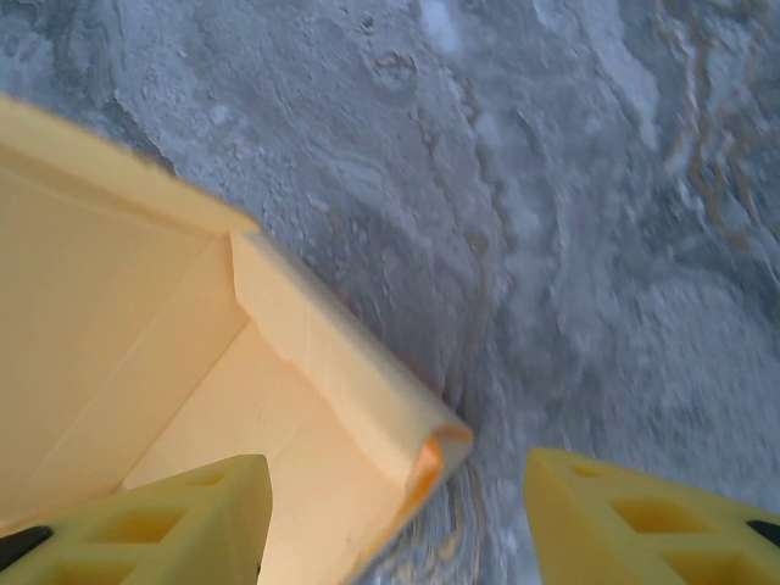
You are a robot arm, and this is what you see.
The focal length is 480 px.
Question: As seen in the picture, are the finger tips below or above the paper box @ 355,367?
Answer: The finger tips appear below the paper box @ 355,367 in the picture.

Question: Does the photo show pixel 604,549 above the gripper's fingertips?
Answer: No.

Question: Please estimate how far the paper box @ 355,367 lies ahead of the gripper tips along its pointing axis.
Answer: Around 0.043 m forward.

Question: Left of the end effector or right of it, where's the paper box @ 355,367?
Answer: The paper box @ 355,367? left.

